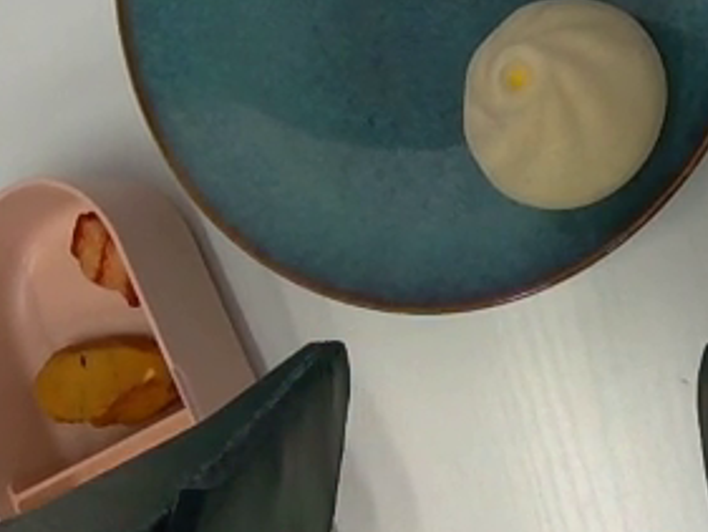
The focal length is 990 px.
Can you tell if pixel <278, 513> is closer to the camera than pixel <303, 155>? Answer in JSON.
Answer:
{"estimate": true}
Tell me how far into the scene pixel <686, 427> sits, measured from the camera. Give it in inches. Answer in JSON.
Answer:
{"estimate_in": 11.3}
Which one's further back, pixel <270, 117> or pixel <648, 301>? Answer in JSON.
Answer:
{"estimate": "pixel <270, 117>"}
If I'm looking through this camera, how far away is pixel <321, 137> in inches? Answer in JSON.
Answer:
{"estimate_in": 12.9}
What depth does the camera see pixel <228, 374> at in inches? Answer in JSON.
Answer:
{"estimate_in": 13.6}
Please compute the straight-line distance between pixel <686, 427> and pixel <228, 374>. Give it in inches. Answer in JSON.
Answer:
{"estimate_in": 6.0}
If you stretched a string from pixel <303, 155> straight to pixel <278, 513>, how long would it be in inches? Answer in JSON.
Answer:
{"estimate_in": 8.9}
